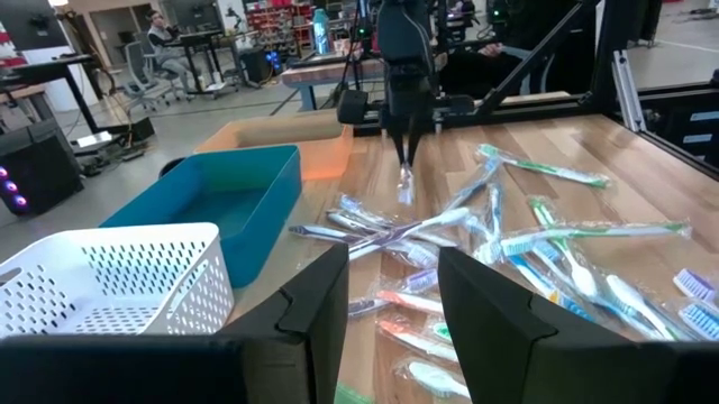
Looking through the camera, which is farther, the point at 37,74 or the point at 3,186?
the point at 37,74

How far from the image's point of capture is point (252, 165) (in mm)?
578

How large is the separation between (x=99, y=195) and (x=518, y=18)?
3.20m

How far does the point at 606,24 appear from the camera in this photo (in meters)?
0.63

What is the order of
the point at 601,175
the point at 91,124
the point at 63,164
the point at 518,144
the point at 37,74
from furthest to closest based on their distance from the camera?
the point at 91,124, the point at 37,74, the point at 63,164, the point at 518,144, the point at 601,175

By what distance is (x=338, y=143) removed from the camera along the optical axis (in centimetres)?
58.7

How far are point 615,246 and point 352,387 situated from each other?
0.960 ft

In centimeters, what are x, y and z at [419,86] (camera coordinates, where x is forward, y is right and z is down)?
(43.1, 6.8, -14.0)

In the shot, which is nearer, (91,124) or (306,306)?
(306,306)

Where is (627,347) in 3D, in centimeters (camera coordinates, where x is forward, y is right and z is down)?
(4.1, 3.0, 1.6)

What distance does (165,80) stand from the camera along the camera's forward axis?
4.99 metres

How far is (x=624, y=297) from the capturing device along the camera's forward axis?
27.9 cm

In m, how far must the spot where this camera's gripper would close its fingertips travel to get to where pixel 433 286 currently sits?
0.24

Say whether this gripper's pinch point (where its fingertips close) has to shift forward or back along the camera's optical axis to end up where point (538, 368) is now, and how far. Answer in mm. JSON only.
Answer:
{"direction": "back", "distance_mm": 52}

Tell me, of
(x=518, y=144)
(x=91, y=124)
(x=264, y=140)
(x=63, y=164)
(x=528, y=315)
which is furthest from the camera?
(x=91, y=124)

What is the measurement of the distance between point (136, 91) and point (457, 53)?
4.55 m

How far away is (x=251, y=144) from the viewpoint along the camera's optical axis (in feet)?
2.51

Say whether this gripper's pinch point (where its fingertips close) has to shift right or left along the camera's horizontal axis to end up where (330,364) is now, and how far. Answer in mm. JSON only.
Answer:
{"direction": "left", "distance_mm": 17}

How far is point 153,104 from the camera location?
16.473ft

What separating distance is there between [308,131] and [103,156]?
3.65 meters

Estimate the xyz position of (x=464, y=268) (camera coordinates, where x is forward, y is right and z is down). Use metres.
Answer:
(0.089, 0.025, 0.016)

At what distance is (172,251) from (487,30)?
7.021 ft

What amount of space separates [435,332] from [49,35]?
447.4cm

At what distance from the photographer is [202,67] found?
5.10m

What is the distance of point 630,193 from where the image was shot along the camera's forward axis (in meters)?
0.44

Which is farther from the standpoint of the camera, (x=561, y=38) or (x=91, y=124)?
(x=91, y=124)

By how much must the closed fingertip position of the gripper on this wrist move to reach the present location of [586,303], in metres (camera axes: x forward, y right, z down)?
(0.188, 0.176, 0.062)
